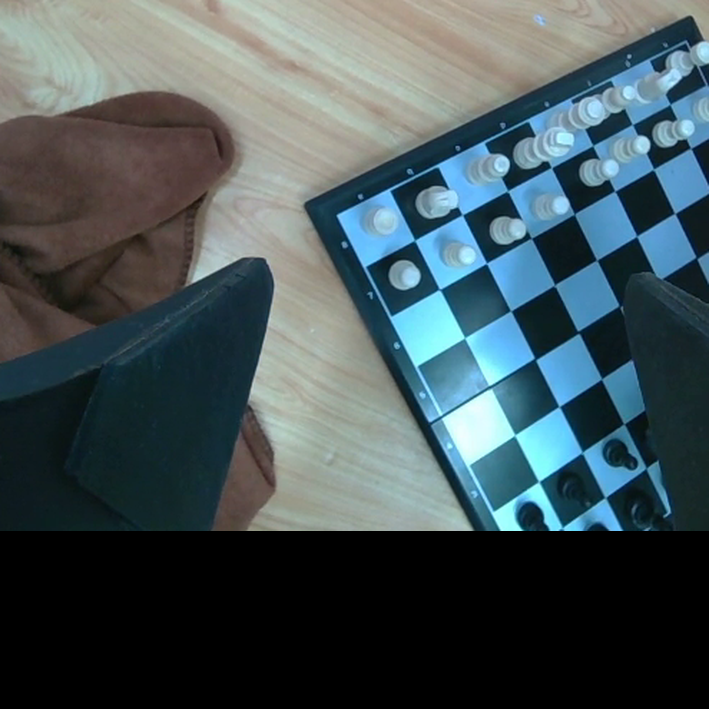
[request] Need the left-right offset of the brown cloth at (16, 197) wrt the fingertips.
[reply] Left 201 mm
